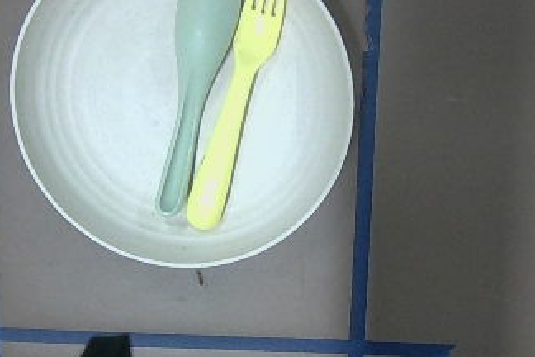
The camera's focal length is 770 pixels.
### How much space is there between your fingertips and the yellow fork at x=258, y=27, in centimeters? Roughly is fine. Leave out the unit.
31

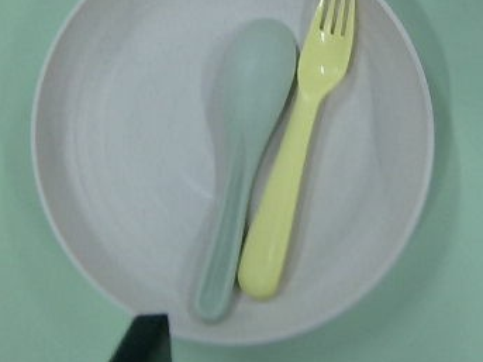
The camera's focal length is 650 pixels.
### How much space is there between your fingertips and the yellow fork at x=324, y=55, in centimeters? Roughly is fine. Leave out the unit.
19

